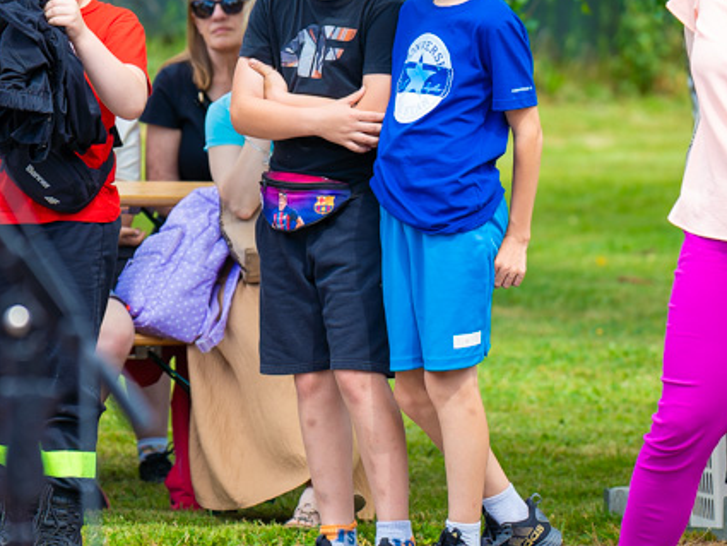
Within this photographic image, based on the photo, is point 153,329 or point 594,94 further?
point 594,94

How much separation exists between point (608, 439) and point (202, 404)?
3.21 m

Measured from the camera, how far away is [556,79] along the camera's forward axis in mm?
43067

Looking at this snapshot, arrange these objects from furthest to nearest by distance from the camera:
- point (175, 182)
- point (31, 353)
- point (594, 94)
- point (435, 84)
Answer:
point (594, 94) → point (175, 182) → point (435, 84) → point (31, 353)

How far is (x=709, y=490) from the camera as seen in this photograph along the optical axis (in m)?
11.2

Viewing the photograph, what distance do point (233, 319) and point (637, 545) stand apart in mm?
3926

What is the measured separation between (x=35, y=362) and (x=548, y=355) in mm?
13485

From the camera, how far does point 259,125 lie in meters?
9.63

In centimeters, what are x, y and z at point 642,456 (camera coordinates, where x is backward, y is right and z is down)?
(-833, 64, 42)

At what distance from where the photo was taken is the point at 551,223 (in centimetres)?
2968

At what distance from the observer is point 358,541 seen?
417 inches

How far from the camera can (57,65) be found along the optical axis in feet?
31.2

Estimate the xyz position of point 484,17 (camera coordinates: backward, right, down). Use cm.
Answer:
(-923, 31, -65)

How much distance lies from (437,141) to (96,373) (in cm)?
363

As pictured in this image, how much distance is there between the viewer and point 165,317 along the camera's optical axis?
1198 centimetres

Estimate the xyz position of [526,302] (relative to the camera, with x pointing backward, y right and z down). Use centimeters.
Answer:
(-2287, 103, 18)

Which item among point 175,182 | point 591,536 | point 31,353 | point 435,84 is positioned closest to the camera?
point 31,353

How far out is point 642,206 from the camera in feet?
104

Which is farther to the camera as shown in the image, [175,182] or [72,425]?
[175,182]

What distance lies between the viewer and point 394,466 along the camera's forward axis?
31.9 feet

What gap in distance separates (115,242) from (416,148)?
1434 millimetres

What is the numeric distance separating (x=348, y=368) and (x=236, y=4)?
333cm

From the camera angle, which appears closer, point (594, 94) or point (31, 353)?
point (31, 353)
